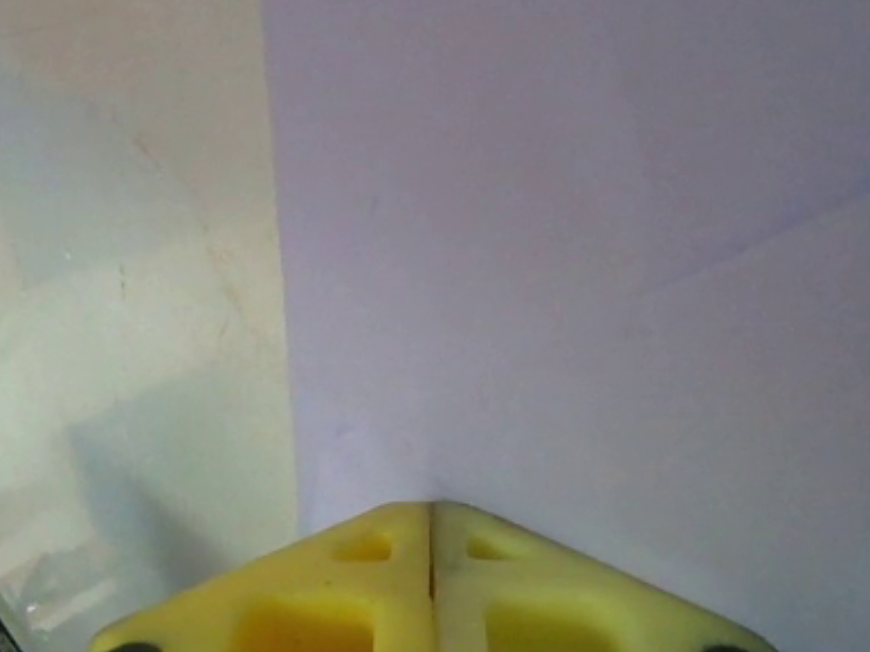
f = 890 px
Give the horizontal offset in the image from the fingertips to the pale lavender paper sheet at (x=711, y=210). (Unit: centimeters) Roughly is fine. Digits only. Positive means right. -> 2
